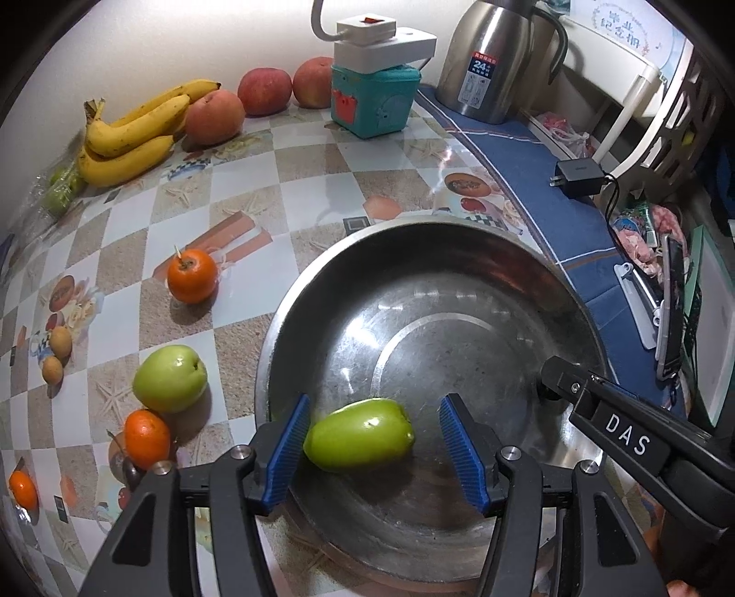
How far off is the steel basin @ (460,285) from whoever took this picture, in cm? Estimated at 20 centimeters.
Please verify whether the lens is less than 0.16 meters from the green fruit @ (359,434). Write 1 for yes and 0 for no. 1
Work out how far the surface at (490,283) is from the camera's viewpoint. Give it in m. Estimated at 0.20 meters.
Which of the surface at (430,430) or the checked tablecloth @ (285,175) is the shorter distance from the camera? The surface at (430,430) is nearer the lens.
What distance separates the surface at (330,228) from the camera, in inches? It's about 8 inches away.
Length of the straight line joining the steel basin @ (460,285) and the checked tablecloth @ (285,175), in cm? It comes to 18 centimeters.
